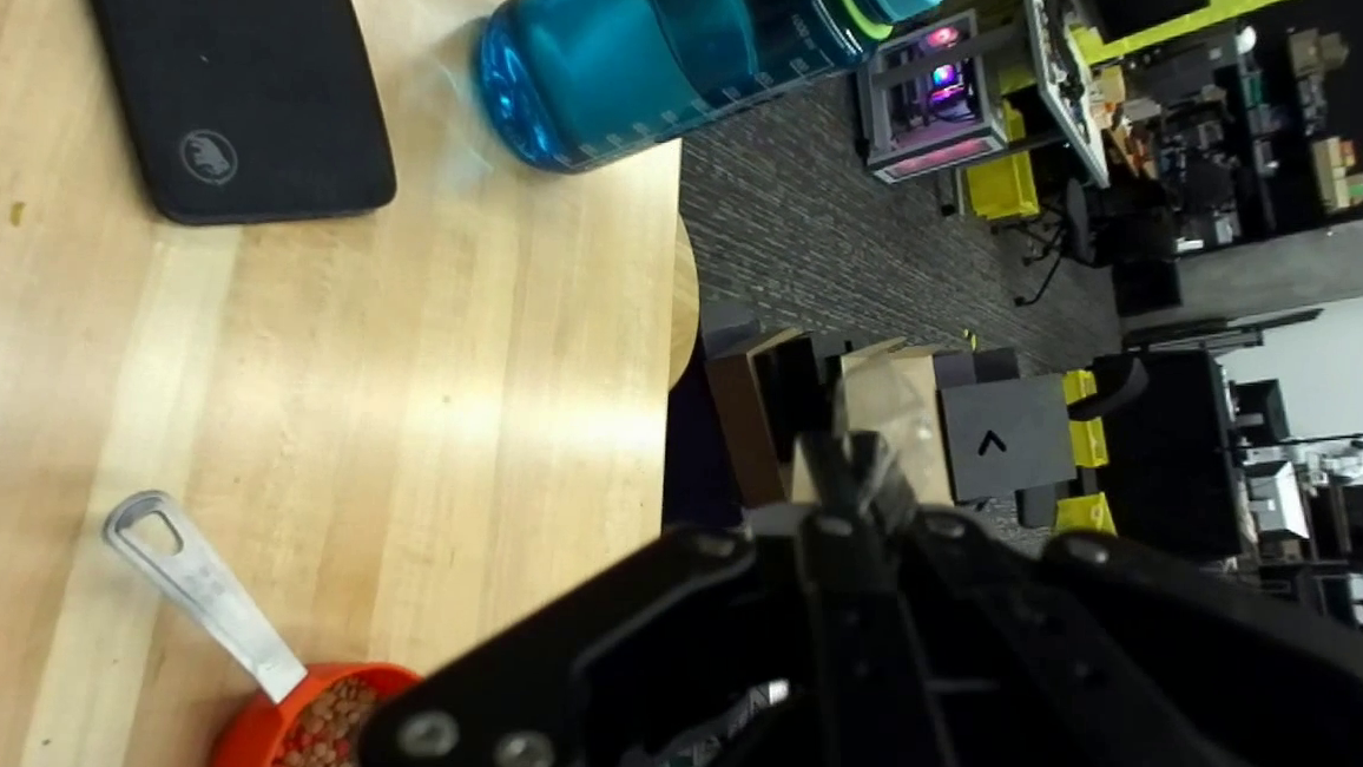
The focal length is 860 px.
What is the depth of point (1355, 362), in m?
4.41
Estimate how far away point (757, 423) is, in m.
1.65
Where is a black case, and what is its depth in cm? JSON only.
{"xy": [236, 50], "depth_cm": 30.5}
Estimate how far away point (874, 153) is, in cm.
305.1
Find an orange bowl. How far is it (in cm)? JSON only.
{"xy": [251, 736], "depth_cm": 27.0}
